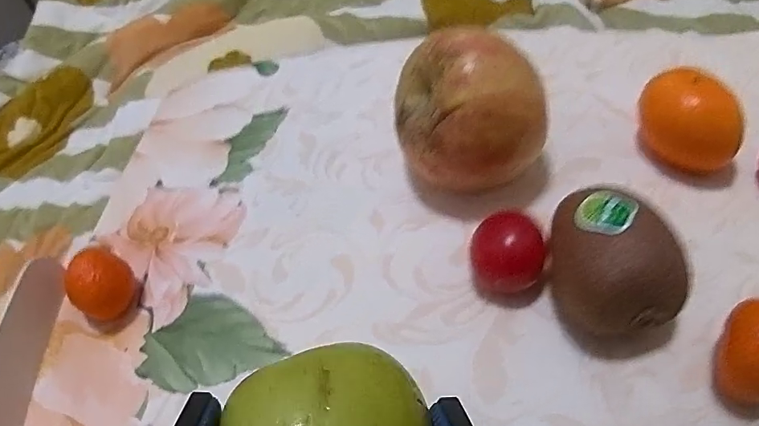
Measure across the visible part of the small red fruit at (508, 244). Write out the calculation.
Real size ≈ 3.0 cm
Endpoints: (503, 211), (516, 292)
Size in the image = √((516 - 503)² + (292 - 211)²) = 82 px
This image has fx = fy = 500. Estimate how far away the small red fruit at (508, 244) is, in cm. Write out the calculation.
Depth = focal length · real size / size in the image = 500 · 3.0 / 82 = 18.3 cm
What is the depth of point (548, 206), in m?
0.205
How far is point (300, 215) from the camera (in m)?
0.236
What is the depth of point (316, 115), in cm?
28.2
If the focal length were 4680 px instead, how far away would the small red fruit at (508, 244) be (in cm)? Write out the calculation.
Depth = focal length · real size / size in the image = 4680 · 3.0 / 82 = 171.2 cm
